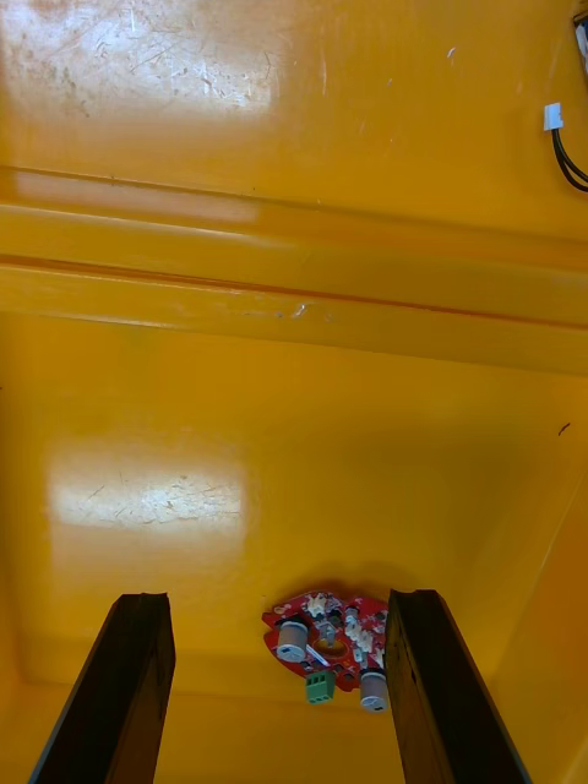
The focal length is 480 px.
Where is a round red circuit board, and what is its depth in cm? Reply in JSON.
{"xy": [349, 638], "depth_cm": 26.7}
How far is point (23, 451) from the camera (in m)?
0.240
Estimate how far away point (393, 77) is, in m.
0.173
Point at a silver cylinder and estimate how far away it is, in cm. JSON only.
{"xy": [293, 638], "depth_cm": 26.2}
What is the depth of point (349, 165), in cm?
18.5
